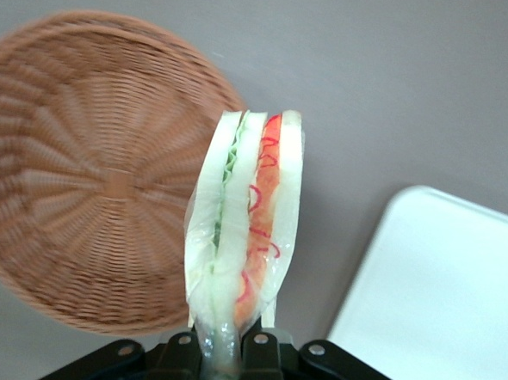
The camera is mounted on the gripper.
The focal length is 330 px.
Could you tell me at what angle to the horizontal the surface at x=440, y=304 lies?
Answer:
1°.
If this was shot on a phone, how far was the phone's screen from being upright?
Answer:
79°.
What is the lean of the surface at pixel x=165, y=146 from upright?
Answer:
90°.
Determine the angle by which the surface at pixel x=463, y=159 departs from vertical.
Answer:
90°.
